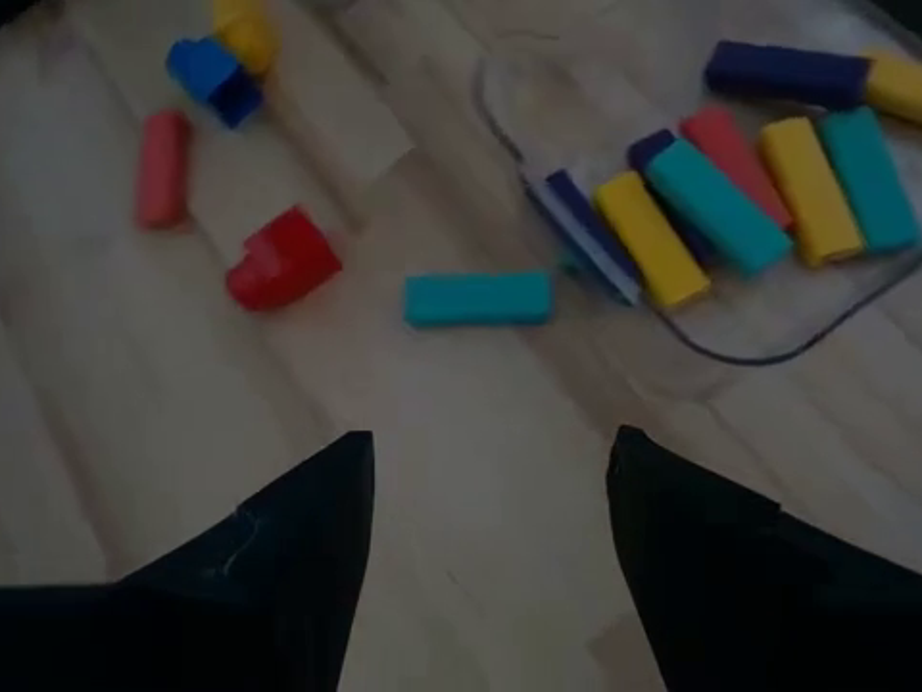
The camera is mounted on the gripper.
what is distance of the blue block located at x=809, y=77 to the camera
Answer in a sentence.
The distance from the camera to the blue block located at x=809, y=77 comes out to 30.8cm.
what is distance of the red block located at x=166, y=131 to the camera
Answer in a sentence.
The distance from the camera to the red block located at x=166, y=131 comes out to 39.0cm.
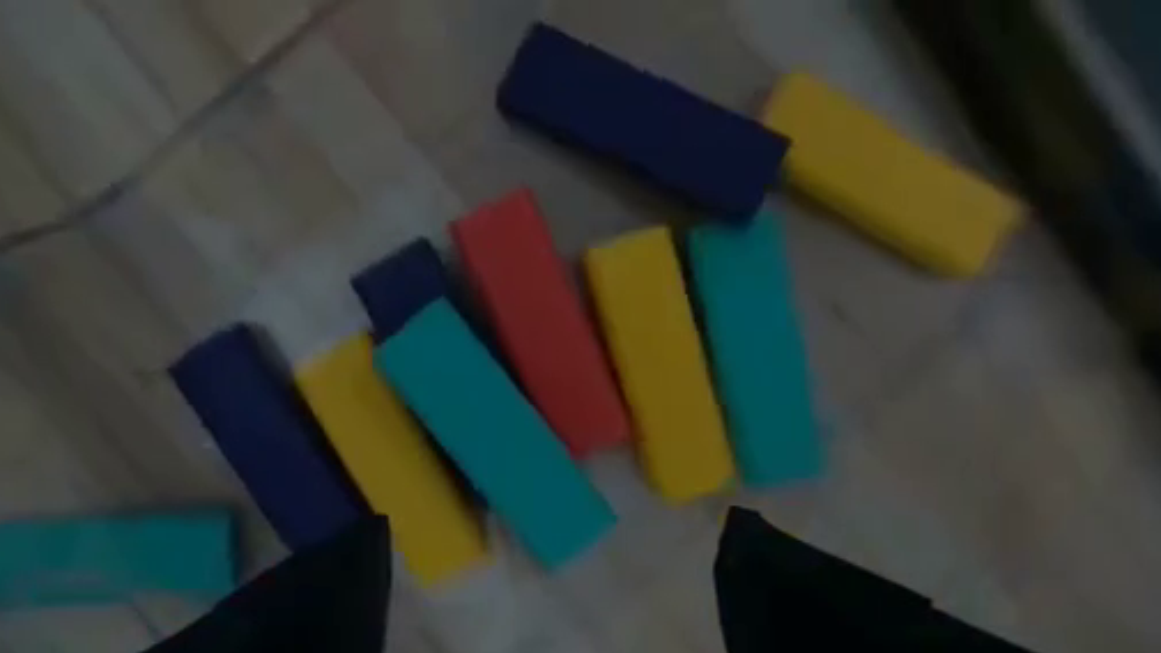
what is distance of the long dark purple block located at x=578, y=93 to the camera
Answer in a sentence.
The distance from the camera to the long dark purple block located at x=578, y=93 comes out to 19.3cm.
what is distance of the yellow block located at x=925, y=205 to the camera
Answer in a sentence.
The distance from the camera to the yellow block located at x=925, y=205 comes out to 20.0cm.
